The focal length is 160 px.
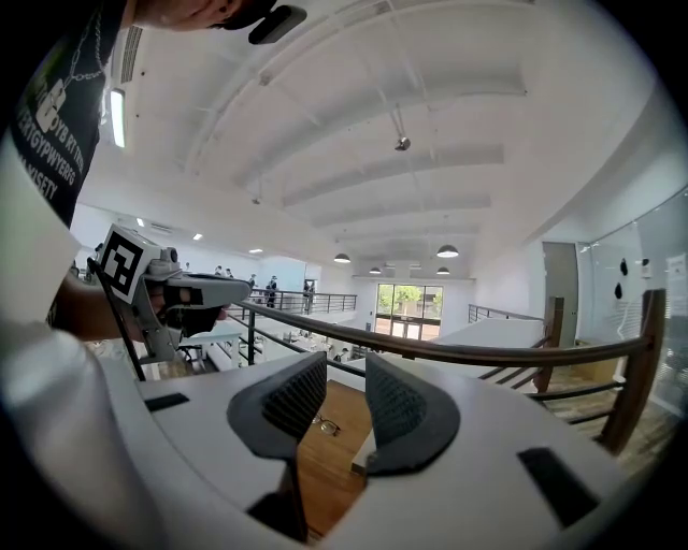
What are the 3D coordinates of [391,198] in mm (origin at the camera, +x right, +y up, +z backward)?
(1276, 2069, -4116)

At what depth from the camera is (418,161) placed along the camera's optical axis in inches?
107.44

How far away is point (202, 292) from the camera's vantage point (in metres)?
0.15

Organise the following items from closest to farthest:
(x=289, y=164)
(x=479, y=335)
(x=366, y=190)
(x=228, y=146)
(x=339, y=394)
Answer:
1. (x=339, y=394)
2. (x=479, y=335)
3. (x=228, y=146)
4. (x=289, y=164)
5. (x=366, y=190)

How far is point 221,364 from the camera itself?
5.528ft

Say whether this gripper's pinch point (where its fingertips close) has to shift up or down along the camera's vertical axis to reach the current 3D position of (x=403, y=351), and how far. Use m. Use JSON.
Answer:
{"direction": "down", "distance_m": 0.307}

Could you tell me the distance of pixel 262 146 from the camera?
2465 millimetres

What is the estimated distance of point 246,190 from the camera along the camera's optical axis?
3.92m

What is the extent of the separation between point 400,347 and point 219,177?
5.12m

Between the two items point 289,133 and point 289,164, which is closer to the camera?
point 289,133

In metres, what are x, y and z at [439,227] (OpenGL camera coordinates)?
(3.220, 1.599, -5.007)

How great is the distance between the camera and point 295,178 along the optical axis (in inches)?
144.50

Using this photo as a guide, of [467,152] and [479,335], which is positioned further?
[467,152]

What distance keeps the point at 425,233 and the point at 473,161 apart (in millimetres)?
3128

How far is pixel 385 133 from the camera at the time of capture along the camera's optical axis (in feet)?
7.21

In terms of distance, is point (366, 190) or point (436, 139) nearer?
point (436, 139)

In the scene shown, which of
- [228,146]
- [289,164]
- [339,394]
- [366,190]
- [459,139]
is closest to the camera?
[339,394]

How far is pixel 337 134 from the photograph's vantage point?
6.869ft

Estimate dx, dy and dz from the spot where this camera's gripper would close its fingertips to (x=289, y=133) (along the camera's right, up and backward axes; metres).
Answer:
(-0.957, 2.494, -2.120)

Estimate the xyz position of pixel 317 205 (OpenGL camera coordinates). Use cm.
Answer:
(-87.5, 217.1, -490.9)

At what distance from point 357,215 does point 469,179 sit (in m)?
3.30

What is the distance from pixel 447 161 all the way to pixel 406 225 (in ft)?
9.41

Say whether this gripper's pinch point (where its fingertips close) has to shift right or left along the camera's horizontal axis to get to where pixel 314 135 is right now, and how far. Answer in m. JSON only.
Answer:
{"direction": "left", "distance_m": 0.515}

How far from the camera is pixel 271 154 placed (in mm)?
2687

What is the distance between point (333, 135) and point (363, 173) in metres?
1.37

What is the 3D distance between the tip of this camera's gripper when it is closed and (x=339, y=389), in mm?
780

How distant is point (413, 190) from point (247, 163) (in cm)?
396.3
